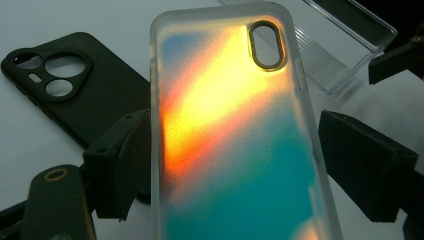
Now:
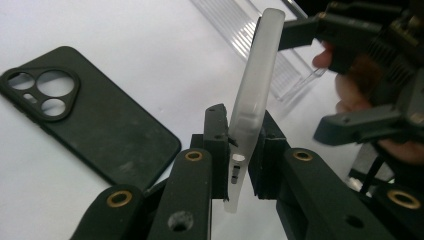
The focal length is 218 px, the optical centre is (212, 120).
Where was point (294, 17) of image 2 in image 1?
[330, 13]
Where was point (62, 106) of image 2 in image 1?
[69, 88]
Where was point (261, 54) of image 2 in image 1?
moved
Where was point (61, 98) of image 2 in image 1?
[69, 79]
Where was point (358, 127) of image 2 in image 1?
moved
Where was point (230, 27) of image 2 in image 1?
hidden
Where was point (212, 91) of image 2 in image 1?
hidden
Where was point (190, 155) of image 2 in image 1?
on the gripper
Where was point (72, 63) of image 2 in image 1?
[86, 47]
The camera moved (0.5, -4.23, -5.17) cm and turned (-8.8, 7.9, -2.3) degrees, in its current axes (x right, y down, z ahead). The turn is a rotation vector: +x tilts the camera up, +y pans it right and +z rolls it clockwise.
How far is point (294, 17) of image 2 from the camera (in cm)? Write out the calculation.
Match in image 1: (330, 13)
Lens distortion: small
With the camera's turn undone = (330, 13) rotated by (8.8, -7.9, 2.3) degrees = (307, -19)
Shift in y = -19 - 17 = -36 px
Pixels from centre = -19 - 120 = -139 px
Depth = (focal length · move down - pixels from centre · move ahead) / shift = (218 · (-4.23) - (-139) · (-5.17)) / (-36) = (-922.14 - 718.63) / (-36) = -1640.77 / (-36) = 45.6 cm
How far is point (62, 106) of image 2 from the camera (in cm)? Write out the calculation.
Match in image 1: (69, 88)
Lens distortion: small
With the camera's turn undone = (69, 88) rotated by (8.8, -7.9, 2.3) degrees = (17, 40)
Shift in y = 40 - 106 = -66 px
Pixels from centre = 40 - 120 = -80 px
Depth = (focal length · move down - pixels from centre · move ahead) / shift = (218 · (-4.23) - (-80) · (-5.17)) / (-66) = (-922.14 - 413.6) / (-66) = -1335.74 / (-66) = 20.2 cm
